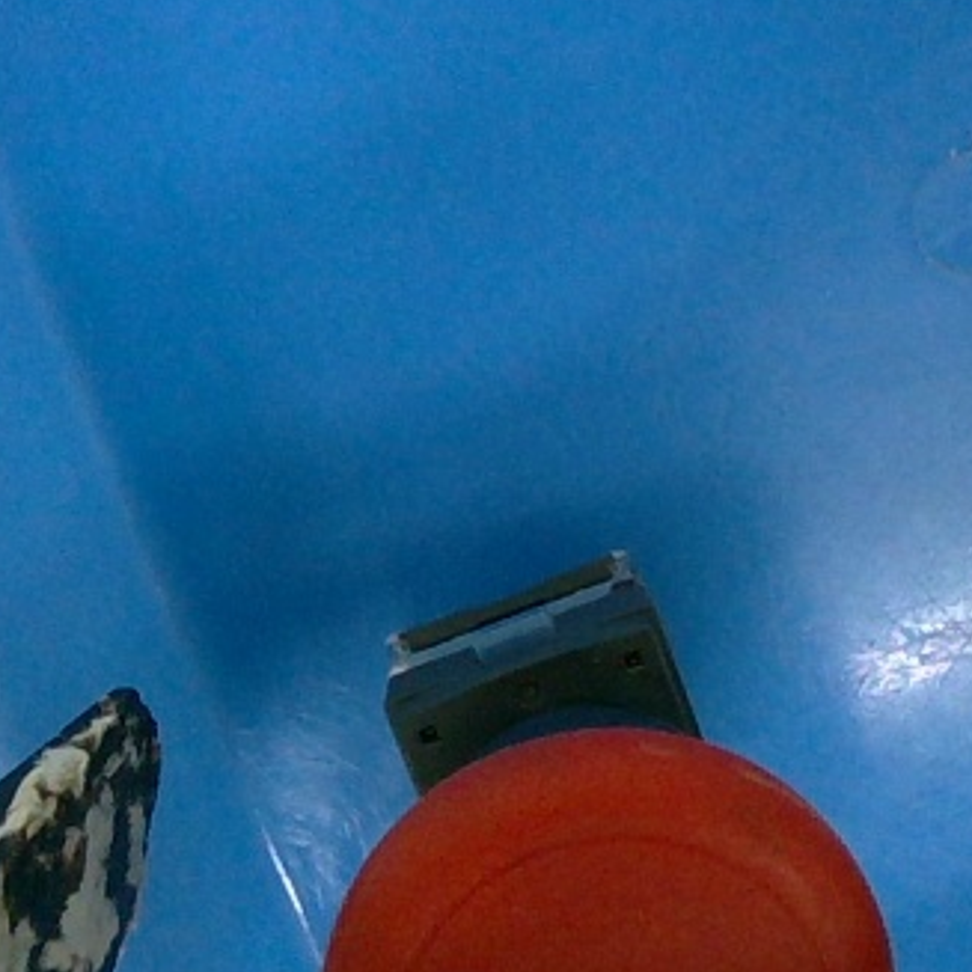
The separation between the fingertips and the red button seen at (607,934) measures 0.024 m.
